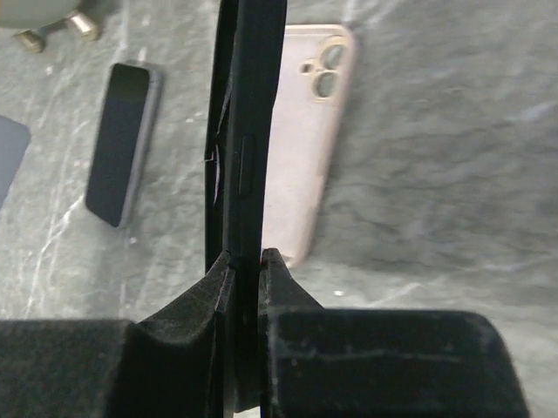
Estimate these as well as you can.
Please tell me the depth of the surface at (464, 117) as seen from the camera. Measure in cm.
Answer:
I'd say 19.4 cm.
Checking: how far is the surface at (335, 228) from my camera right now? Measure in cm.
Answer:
Roughly 23.1 cm.
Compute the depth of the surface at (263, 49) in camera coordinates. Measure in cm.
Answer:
I'd estimate 10.1 cm.
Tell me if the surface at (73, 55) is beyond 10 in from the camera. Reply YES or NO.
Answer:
YES
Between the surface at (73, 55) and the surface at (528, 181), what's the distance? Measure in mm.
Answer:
I'd say 442 mm.
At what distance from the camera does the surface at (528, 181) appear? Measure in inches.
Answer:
The camera is 7.0 in from the surface at (528, 181).
